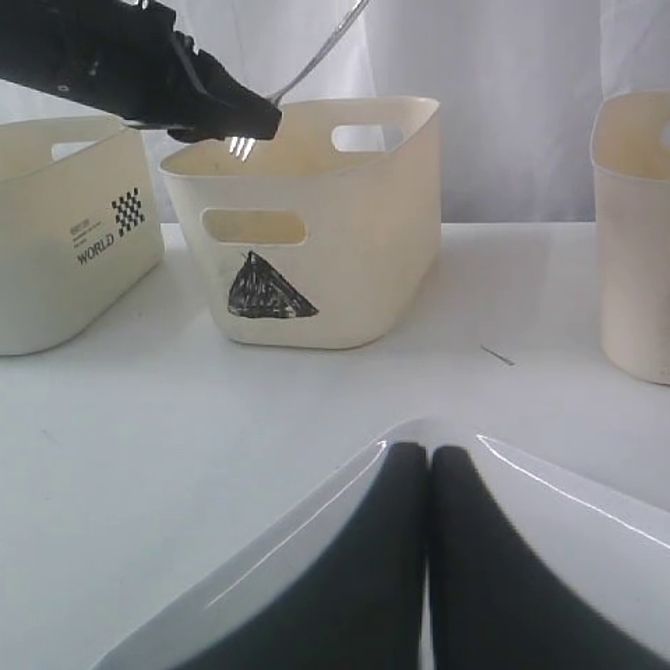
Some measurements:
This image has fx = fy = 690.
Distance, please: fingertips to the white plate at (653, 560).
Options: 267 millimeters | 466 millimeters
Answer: 267 millimeters
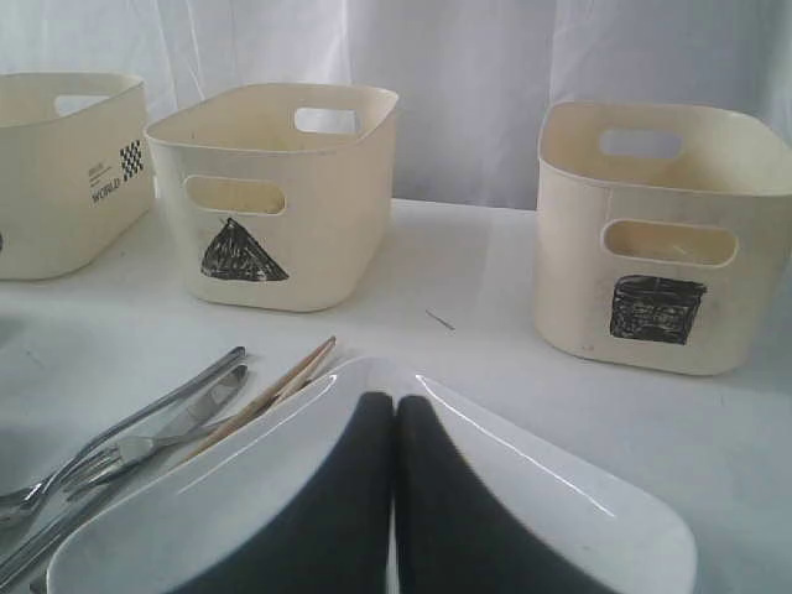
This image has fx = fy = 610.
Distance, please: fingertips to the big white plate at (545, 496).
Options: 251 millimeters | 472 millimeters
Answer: 251 millimeters
